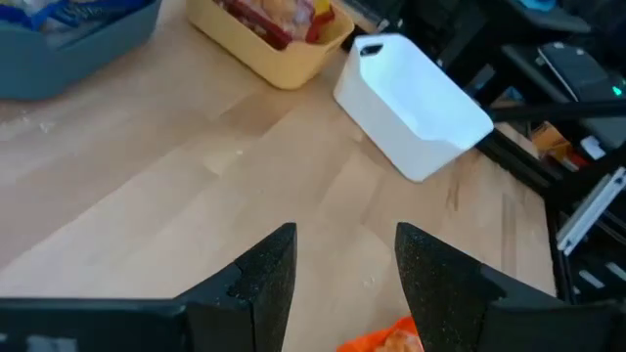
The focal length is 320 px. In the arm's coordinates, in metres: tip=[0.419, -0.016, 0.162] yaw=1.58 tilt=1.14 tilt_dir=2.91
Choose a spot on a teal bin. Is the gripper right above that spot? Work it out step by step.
Teal bin: at (40, 67)
Where the gripper would land: (221, 350)
Offset right in the image ≈ -0.184 m
Offset up in the image ≈ 0.162 m
Image right, in the arm's axes = (cos(yaw), sin(yaw)) = (cos(1.58), sin(1.58)) = (-0.009, 1.000)
Image up, in the arm's axes = (-sin(yaw), cos(yaw)) = (-1.000, -0.009)
Move = offset right × image right + offset up × image up = -0.184 × (-0.009, 1.000) + 0.162 × (-1.000, -0.009) = (-0.160, -0.185) m
New position = tip + move = (0.419, -0.016) + (-0.160, -0.185) = (0.259, -0.201) m
Distance to move = √((-0.160)² + (-0.185)²) = 0.245 m
Lined up (within 0.02 m)? 0.245 ≥ 0.02, so no
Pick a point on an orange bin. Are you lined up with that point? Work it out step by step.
Orange bin: at (288, 66)
Where the gripper would land: (221, 350)
Offset right in the image ≈ 0.006 m
Offset up in the image ≈ 0.307 m
Image right, in the arm's axes = (cos(yaw), sin(yaw)) = (cos(1.58), sin(1.58)) = (-0.009, 1.000)
Image up, in the arm's axes = (-sin(yaw), cos(yaw)) = (-1.000, -0.009)
Move = offset right × image right + offset up × image up = 0.006 × (-0.009, 1.000) + 0.307 × (-1.000, -0.009) = (-0.307, 0.003) m
New position = tip + move = (0.419, -0.016) + (-0.307, 0.003) = (0.112, -0.013) m
Distance to move = √((-0.307)² + 0.003²) = 0.307 m
Lined up (within 0.02 m)? 0.307 ≥ 0.02, so no
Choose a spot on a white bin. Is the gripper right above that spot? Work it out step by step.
White bin: at (424, 122)
Where the gripper would land: (221, 350)
Offset right in the image ≈ 0.230 m
Offset up in the image ≈ 0.326 m
Image right, in the arm's axes = (cos(yaw), sin(yaw)) = (cos(1.58), sin(1.58)) = (-0.009, 1.000)
Image up, in the arm's axes = (-sin(yaw), cos(yaw)) = (-1.000, -0.009)
Move = offset right × image right + offset up × image up = 0.230 × (-0.009, 1.000) + 0.326 × (-1.000, -0.009) = (-0.328, 0.227) m
New position = tip + move = (0.419, -0.016) + (-0.328, 0.227) = (0.091, 0.211) m
Distance to move = √((-0.328)² + 0.227²) = 0.399 m
Lined up (within 0.02 m)? 0.399 ≥ 0.02, so no
